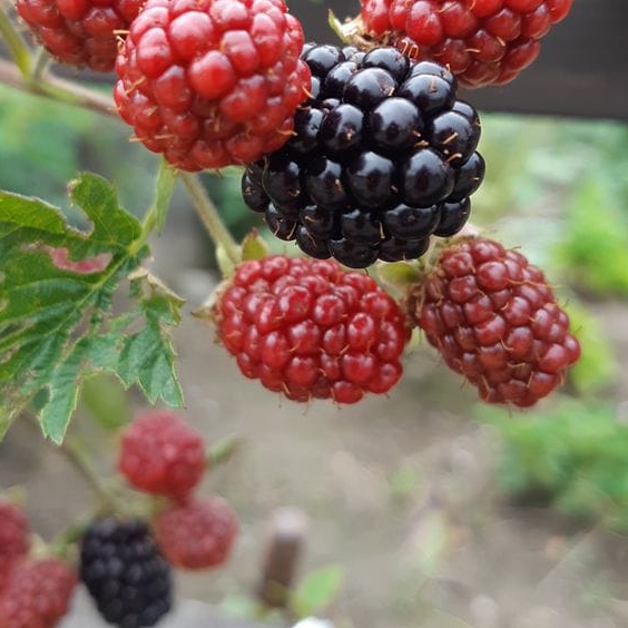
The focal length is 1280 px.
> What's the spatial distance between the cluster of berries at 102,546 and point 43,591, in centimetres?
1.3 centimetres
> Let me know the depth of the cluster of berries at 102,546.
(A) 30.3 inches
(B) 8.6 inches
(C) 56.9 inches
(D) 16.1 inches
(B) 8.6 inches
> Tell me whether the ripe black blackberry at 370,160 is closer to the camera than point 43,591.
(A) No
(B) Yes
(B) Yes
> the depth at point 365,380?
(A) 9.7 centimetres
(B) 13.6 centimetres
(B) 13.6 centimetres
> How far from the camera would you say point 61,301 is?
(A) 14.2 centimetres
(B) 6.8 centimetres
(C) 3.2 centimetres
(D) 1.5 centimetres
(A) 14.2 centimetres
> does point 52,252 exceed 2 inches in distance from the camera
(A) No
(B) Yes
(B) Yes
